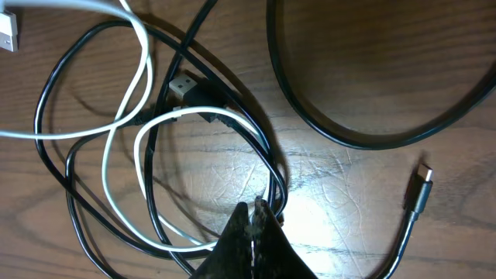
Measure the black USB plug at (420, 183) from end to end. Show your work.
Real size ≈ 2.6 cm
Opposite edges: (411, 211), (427, 166)
Size in the image = √((427 − 411)² + (211 − 166)²) = 48 px
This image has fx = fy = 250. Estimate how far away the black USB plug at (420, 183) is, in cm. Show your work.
Distance = focal length × real size / size in the image = 250 × 2.6 / 48 = 13.5 cm
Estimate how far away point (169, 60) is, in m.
0.149
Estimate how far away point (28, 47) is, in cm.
16.9
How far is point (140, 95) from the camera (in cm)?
15.9
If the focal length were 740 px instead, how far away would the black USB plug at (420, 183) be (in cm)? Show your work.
Distance = focal length × real size / size in the image = 740 × 2.6 / 48 = 40.1 cm
